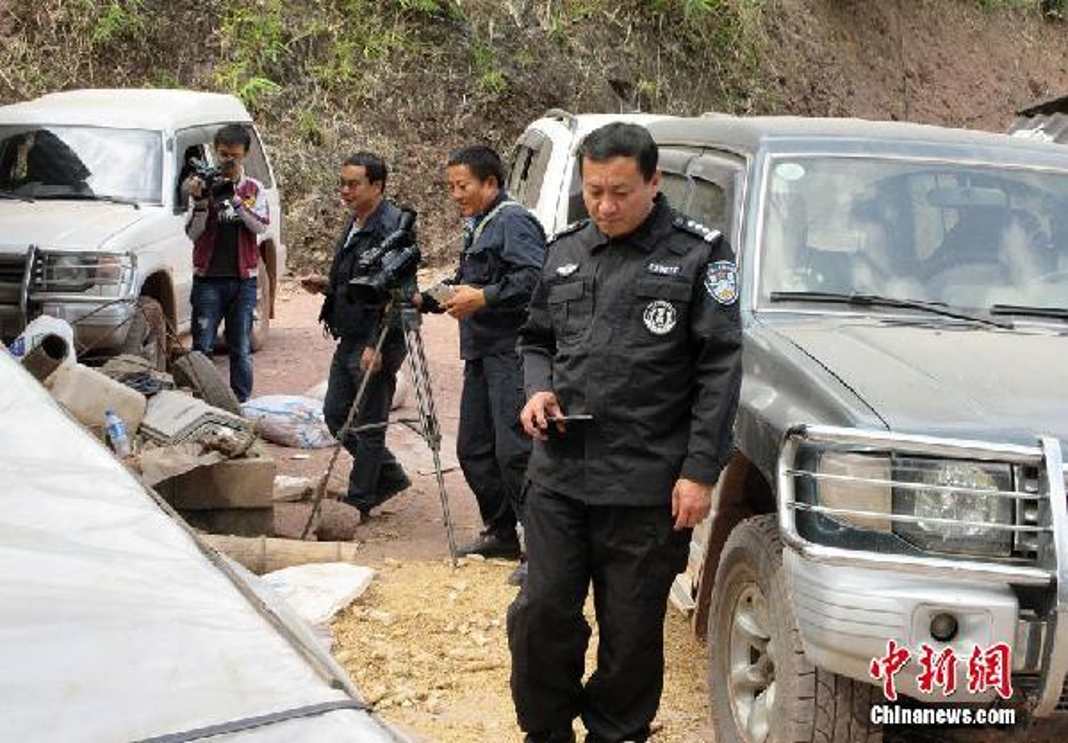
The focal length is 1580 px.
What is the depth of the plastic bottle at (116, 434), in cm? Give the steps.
Opposite edges: (110, 409), (123, 459)
Actual span ≈ 22.5 cm
Apparent span = √((123 − 110)² + (459 − 409)²) = 52 px
Distance from the camera = focal length × actual span ÷ apparent span = 1580 × 22.5 ÷ 52 = 683.7 cm
